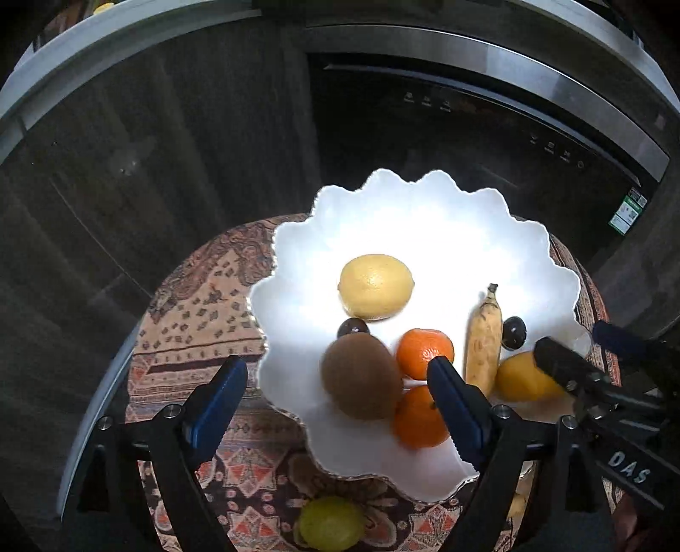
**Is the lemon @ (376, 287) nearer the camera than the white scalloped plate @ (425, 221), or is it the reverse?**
lemon

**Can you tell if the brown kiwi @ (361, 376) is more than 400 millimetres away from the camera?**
no

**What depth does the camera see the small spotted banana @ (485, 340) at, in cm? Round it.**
18

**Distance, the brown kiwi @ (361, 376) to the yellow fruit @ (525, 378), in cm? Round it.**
12

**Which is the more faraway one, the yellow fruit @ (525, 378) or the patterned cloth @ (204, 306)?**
patterned cloth

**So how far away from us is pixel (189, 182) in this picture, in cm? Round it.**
30

